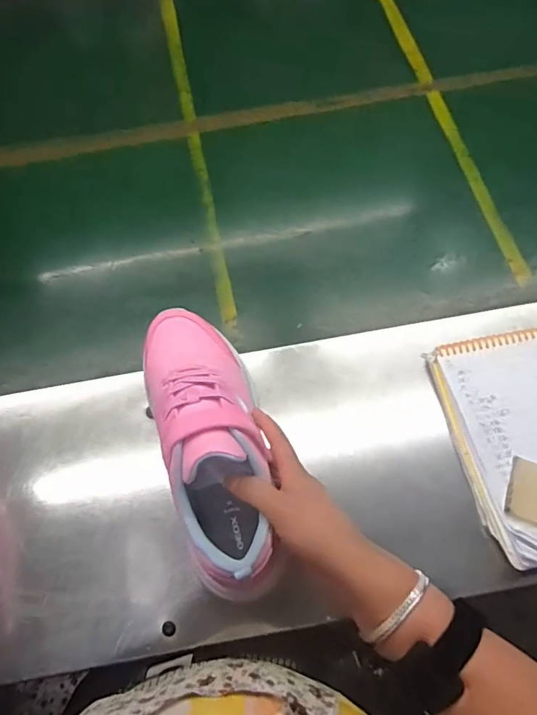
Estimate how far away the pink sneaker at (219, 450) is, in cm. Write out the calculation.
Edges: (175, 308), (253, 600)
True size across the view ≈ 25.6 cm
Size in pixels = sqrt((253 - 175)^2 + (600 - 308)^2) = 302 px
Focal length ≈ 520 px
Depth = focal length * true size / size in pixels = 520 * 25.6 / 302 = 44.1 cm
